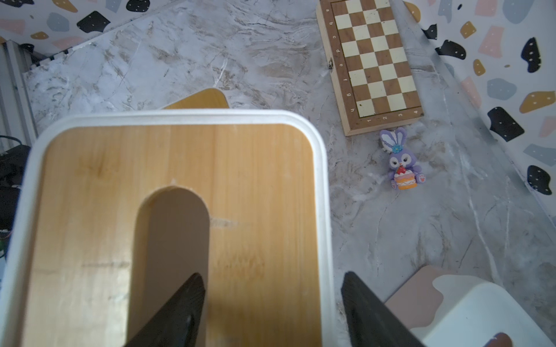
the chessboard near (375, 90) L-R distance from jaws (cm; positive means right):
+16.2
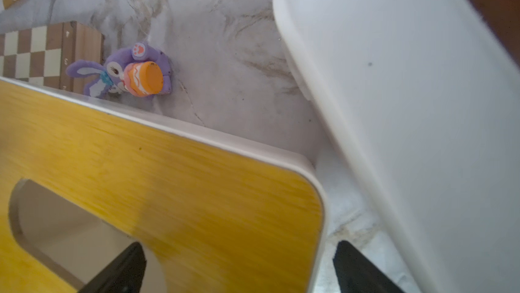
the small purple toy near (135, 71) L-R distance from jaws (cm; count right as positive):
-8.3
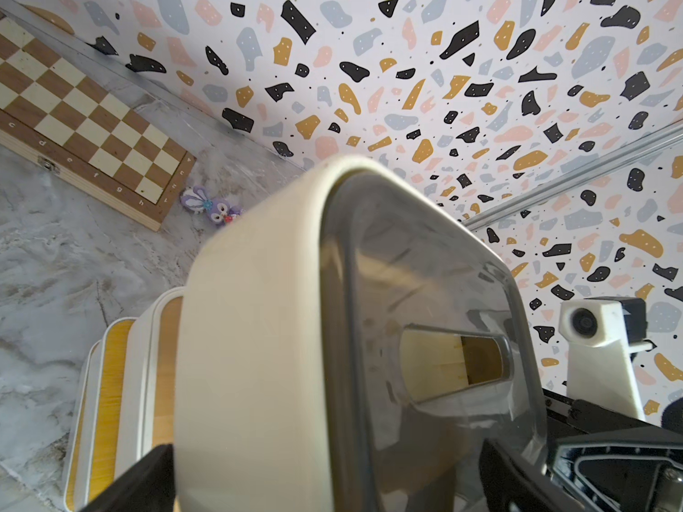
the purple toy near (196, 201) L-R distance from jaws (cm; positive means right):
-19.6
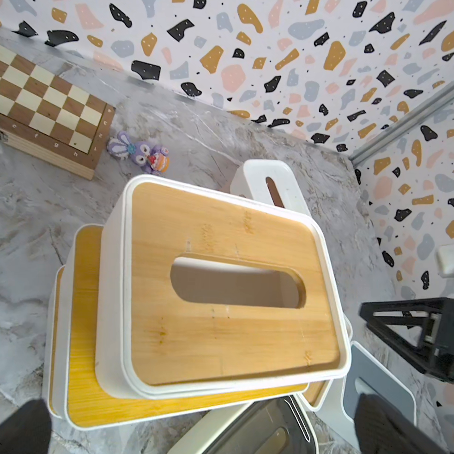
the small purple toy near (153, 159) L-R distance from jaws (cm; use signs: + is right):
-8.2
